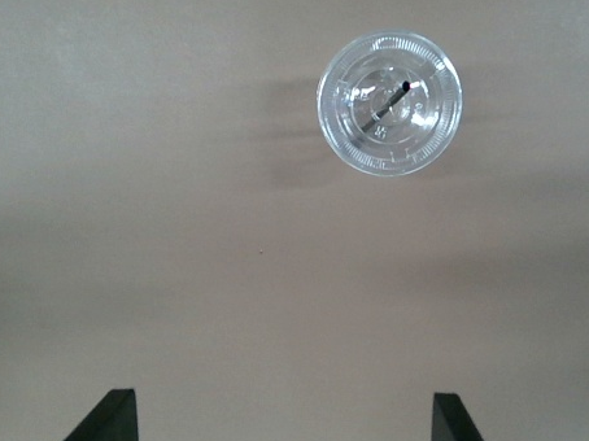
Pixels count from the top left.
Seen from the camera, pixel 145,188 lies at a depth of 52 cm.
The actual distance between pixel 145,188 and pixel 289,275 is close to 17 cm.
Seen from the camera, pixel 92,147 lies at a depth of 51 cm.
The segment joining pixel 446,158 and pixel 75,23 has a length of 38 cm.
